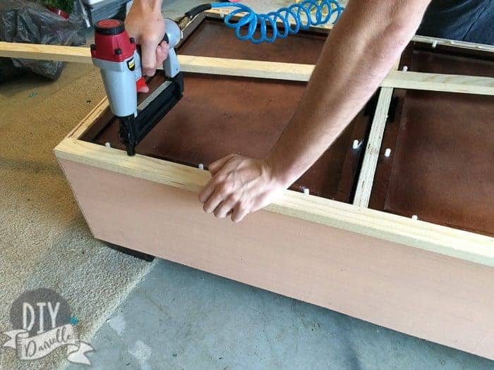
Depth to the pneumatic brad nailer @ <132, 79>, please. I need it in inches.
45.1 in
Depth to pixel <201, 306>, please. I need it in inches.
56.5 in
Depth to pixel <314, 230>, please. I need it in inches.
45.8 in
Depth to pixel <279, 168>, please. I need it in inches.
41.7 in
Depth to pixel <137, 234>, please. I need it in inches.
55.4 in
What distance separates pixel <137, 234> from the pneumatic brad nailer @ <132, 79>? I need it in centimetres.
40.1 cm
